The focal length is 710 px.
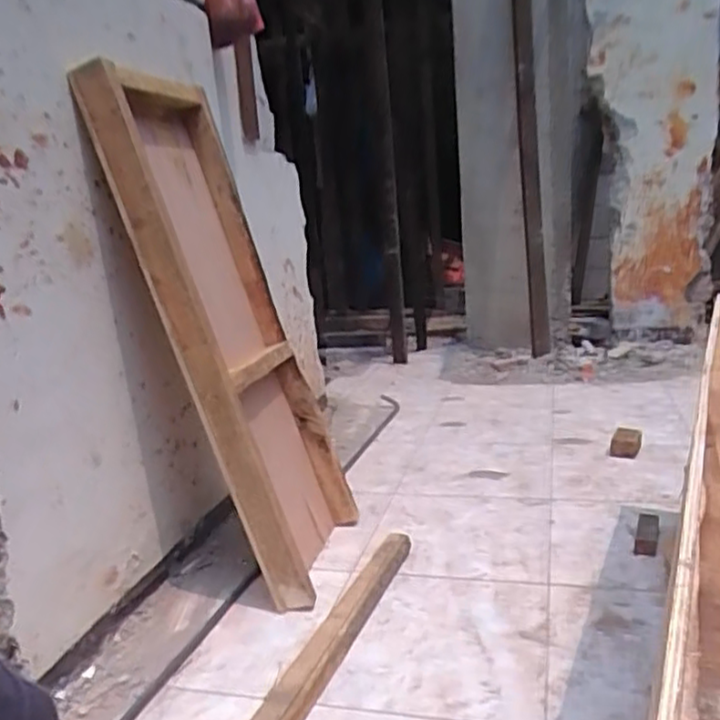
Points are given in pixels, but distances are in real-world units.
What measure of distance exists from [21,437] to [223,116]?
1.27 m

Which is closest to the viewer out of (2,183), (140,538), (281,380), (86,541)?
(2,183)

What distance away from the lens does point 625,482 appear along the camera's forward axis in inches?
74.50

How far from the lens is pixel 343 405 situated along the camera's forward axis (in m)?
2.86

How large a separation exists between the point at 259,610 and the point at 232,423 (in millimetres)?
388

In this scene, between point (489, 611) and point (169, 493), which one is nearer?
point (489, 611)

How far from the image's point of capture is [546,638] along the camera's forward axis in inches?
48.59

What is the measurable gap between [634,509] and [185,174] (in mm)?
1297

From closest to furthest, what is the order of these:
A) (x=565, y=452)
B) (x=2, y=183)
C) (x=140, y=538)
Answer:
(x=2, y=183)
(x=140, y=538)
(x=565, y=452)

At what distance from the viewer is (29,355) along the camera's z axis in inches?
44.29

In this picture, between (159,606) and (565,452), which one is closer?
(159,606)

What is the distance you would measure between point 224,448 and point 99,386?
256mm

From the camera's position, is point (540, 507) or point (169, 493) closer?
point (169, 493)

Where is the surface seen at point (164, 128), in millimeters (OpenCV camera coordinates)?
(-417, -495, 1511)

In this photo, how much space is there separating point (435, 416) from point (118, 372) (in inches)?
57.88

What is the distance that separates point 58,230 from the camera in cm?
122.4

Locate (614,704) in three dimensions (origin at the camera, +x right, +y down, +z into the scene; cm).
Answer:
(38.2, 51.5, 106.2)

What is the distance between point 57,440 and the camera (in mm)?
1188

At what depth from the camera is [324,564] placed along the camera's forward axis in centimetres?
157.8

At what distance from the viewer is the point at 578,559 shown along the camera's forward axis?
4.952 ft

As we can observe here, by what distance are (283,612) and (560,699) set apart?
21.72 inches

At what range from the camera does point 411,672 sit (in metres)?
1.18

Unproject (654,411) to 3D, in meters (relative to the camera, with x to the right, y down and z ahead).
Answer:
(1.003, 0.175, 2.410)
